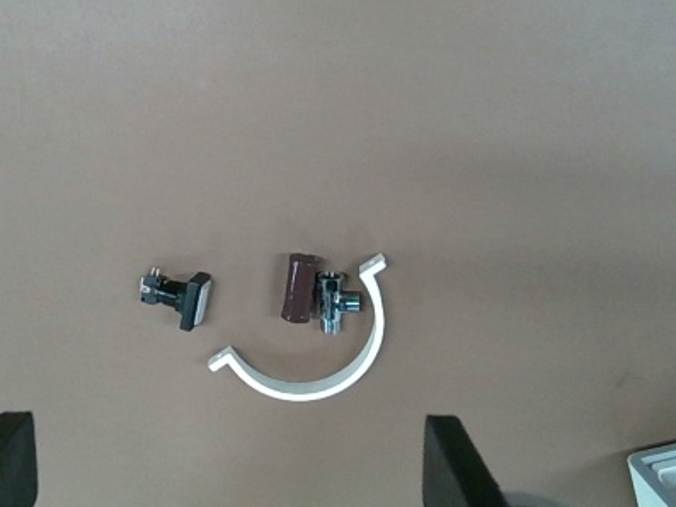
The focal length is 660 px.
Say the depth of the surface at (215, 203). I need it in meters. 0.617 m
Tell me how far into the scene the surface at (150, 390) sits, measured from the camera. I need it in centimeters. 66.8 cm
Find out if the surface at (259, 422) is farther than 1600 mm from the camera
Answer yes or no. No
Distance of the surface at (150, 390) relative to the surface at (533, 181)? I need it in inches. 16.8 in
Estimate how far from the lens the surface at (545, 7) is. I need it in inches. 22.9 in
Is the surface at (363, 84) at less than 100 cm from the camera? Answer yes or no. Yes
